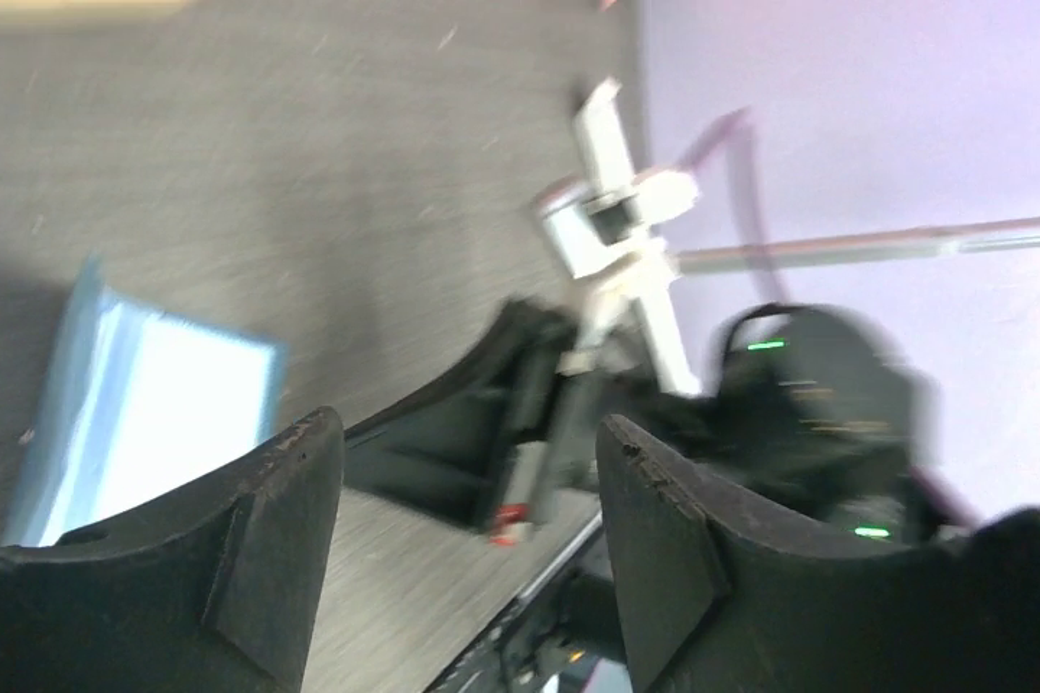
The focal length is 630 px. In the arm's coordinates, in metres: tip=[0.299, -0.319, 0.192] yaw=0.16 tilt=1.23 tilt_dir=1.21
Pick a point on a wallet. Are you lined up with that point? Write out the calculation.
Wallet: pixel (153, 420)
Where the gripper would land if lowered straight down: (147, 415)
Gap right in the picture: about 0.003 m
Gap up in the picture: about -0.002 m
Picture right, in the arm's axes = (cos(yaw), sin(yaw)) = (cos(0.16), sin(0.16)) = (0.987, 0.159)
Picture up, in the arm's axes = (-sin(yaw), cos(yaw)) = (-0.159, 0.987)
Move = gap right * picture right + gap up * picture up = 0.003 * (0.987, 0.159) + (-0.002) * (-0.159, 0.987) = (0.003, -0.001) m
Target = tip + move = (0.299, -0.319) + (0.003, -0.001) = (0.302, -0.320) m
Distance to move = sqrt(0.003^2 + (-0.001)^2) = 0.003 m
Lined up (within 0.02 m)? 0.003 < 0.02, so yes
